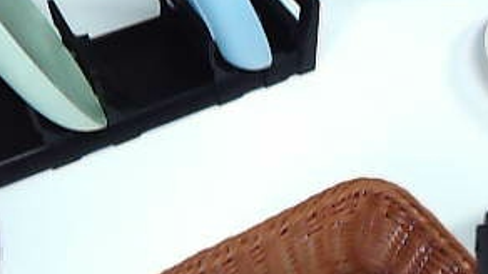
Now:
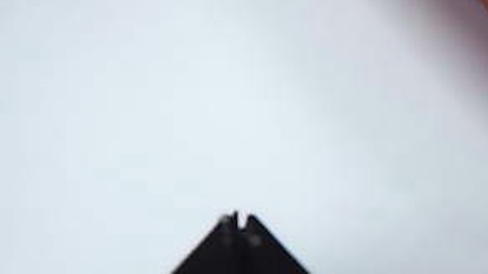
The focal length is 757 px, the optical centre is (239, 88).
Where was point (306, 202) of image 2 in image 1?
out of view
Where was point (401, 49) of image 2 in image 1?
out of view
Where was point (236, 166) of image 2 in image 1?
out of view
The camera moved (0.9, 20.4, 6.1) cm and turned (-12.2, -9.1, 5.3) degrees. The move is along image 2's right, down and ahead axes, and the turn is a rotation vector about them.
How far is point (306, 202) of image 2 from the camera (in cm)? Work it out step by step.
Same point in image 1: out of view, so can't triangulate
Estimated depth ≈ 32.2 cm
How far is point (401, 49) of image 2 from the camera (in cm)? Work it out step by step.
Same point in image 1: out of view, so can't triangulate
Estimated depth ≈ 35.6 cm
